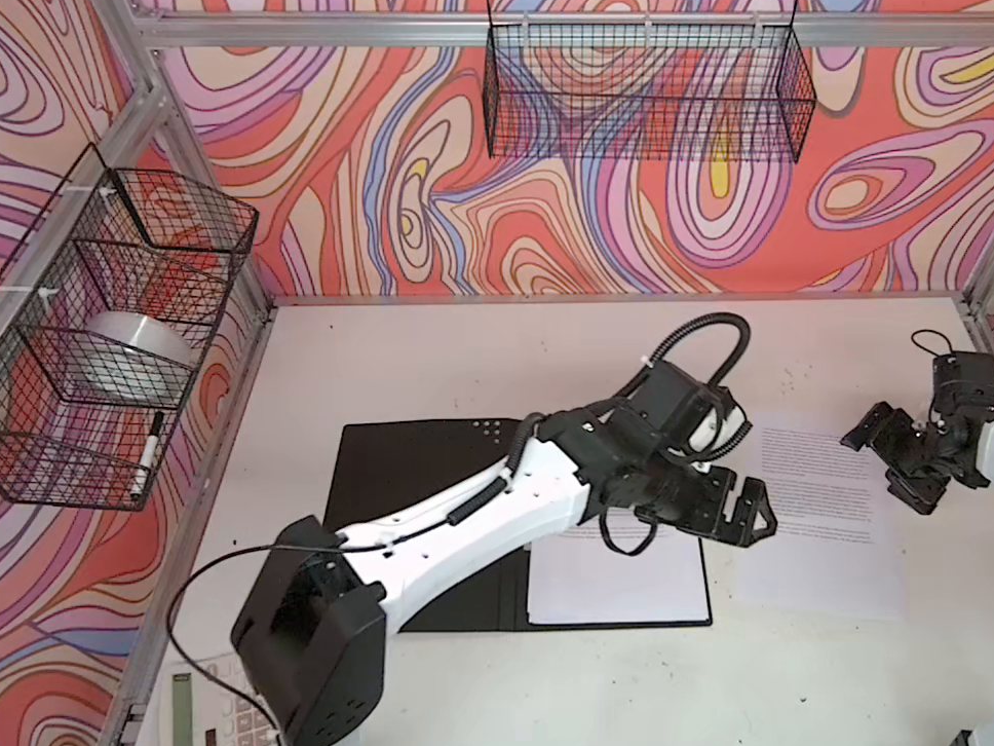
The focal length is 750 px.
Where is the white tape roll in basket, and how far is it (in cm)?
(145, 333), 73.9 cm
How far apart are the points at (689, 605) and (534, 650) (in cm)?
19.2
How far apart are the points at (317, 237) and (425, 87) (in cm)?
31.7
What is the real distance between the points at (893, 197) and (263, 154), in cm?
93.3
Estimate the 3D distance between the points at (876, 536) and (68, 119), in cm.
106.8
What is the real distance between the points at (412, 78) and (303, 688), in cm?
79.4
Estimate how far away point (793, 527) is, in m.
0.981
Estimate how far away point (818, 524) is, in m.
0.987
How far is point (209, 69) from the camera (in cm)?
96.4
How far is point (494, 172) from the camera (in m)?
1.107
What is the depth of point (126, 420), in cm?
77.0
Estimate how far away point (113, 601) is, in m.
0.883
